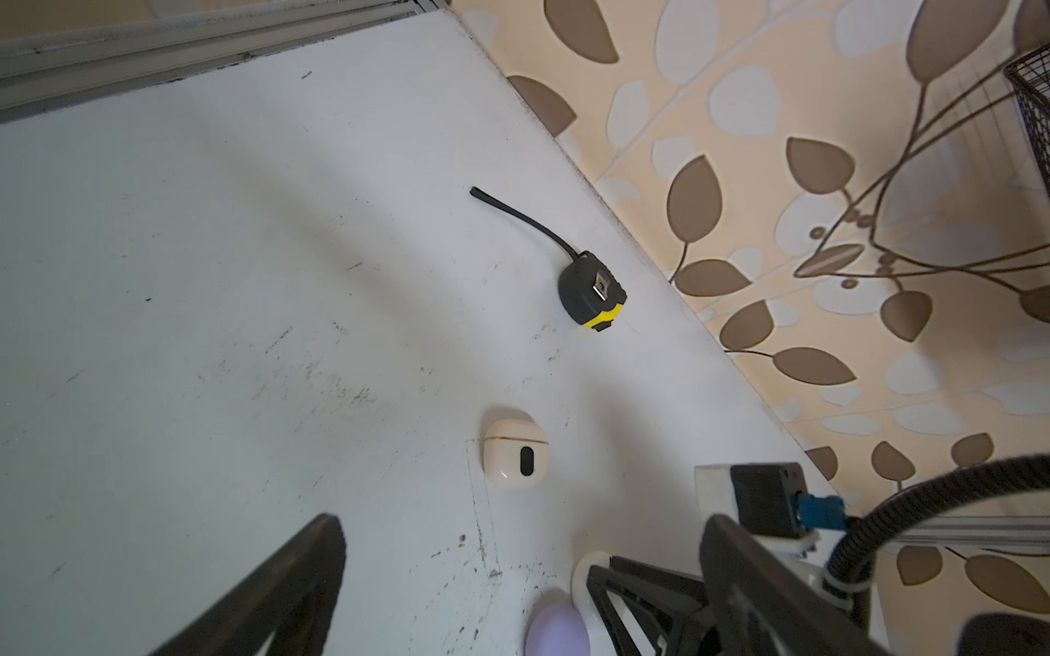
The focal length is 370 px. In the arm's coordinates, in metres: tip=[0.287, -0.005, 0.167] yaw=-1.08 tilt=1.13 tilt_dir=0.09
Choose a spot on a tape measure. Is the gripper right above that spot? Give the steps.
Tape measure: at (594, 291)
Spot straight below the gripper: (343, 540)
Offset right in the image ≈ 0.182 m
Offset up in the image ≈ 0.209 m
Image right, in the arm's axes = (cos(yaw), sin(yaw)) = (cos(-1.08), sin(-1.08)) = (0.471, -0.882)
Image up, in the arm's axes = (-sin(yaw), cos(yaw)) = (0.882, 0.471)
Move = offset right × image right + offset up × image up = 0.182 × (0.471, -0.882) + 0.209 × (0.882, 0.471) = (0.270, -0.062) m
Goal = tip + move = (0.287, -0.005) + (0.270, -0.062) = (0.557, -0.067) m
Length of the move = √(0.270² + (-0.062)²) = 0.277 m
Lined up (within 0.02 m)? 0.277 ≥ 0.02, so no
